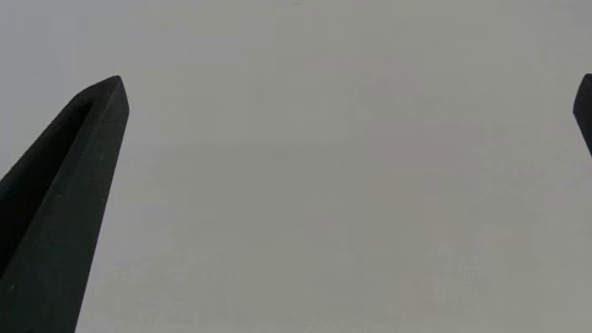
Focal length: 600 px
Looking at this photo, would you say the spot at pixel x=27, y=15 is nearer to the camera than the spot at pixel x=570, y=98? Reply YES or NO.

NO.

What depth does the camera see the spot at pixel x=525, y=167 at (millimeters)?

231

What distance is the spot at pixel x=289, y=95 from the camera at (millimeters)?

265

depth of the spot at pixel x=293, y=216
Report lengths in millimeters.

218

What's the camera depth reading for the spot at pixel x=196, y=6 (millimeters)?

316

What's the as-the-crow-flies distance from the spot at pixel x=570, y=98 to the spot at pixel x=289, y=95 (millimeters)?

125

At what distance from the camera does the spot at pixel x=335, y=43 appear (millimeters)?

291

